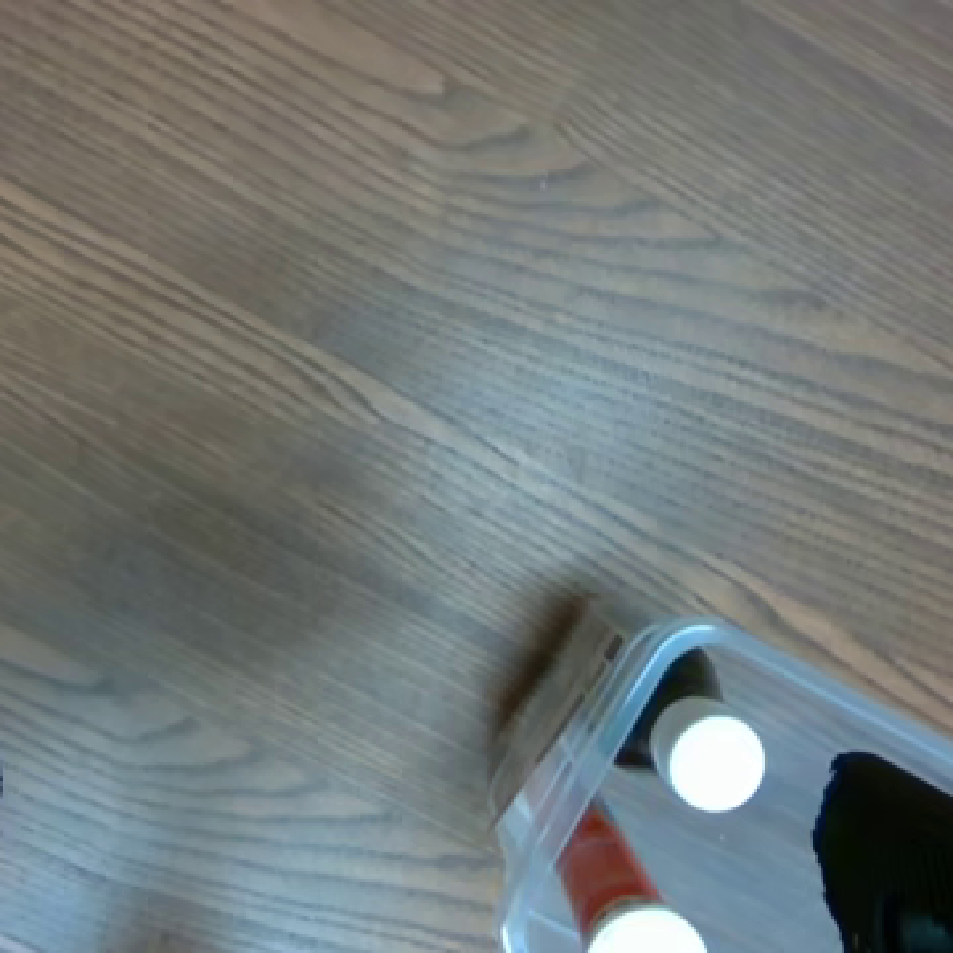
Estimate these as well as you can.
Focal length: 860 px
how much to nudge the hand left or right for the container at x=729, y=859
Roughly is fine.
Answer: 6 inches to the right
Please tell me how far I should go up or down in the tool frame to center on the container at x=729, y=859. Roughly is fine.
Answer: 10 inches down
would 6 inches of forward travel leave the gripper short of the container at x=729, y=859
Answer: yes
